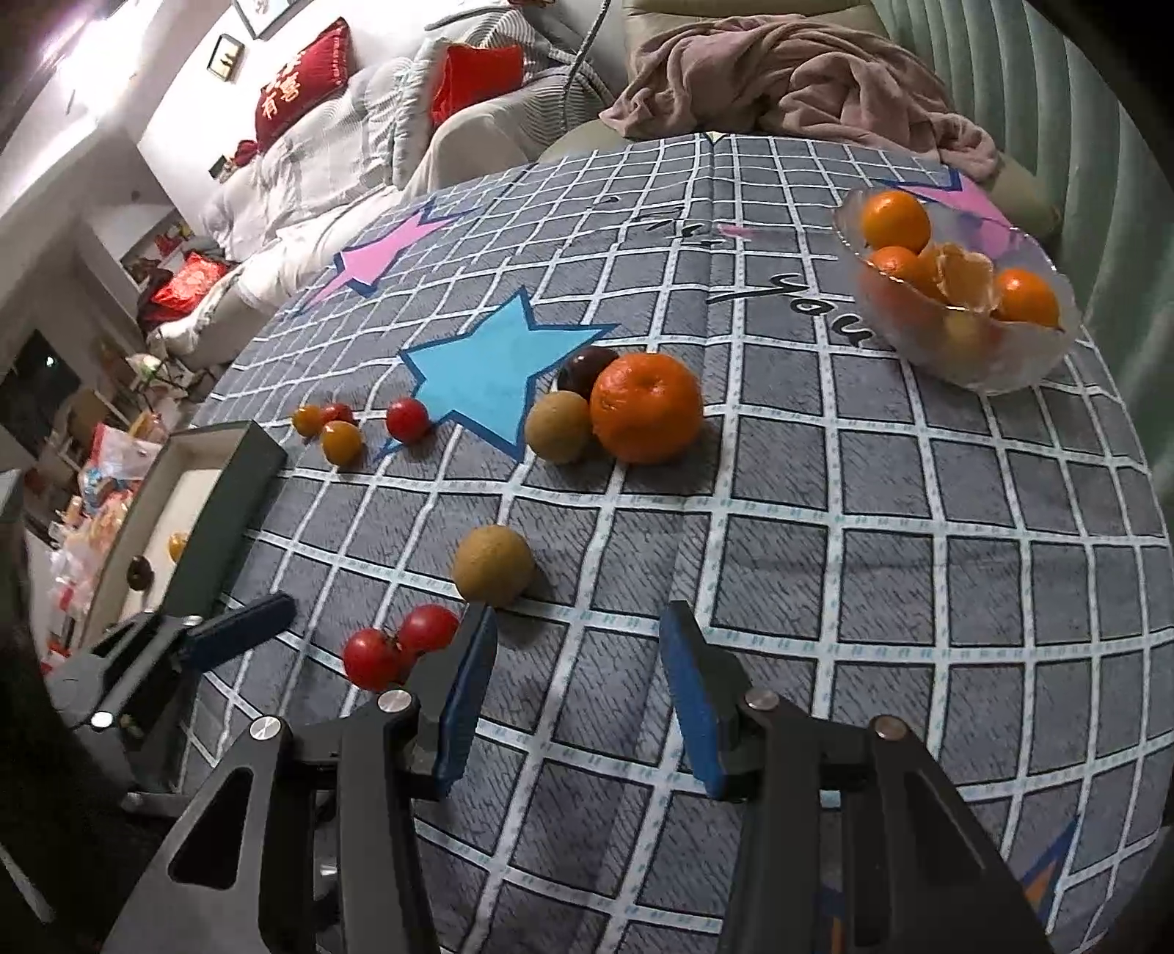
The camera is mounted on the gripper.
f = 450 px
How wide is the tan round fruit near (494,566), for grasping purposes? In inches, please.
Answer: That'd be about 1.1 inches.
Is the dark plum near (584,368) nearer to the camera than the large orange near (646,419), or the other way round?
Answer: The large orange is the nearer one.
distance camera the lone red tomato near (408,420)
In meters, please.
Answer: Somewhere near 0.199 meters.
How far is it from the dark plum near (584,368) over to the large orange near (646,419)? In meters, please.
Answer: Approximately 0.040 meters.
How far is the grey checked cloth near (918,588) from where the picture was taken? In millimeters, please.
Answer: Approximately 109 millimeters.
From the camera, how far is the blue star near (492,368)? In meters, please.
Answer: Roughly 0.220 meters from the viewpoint.
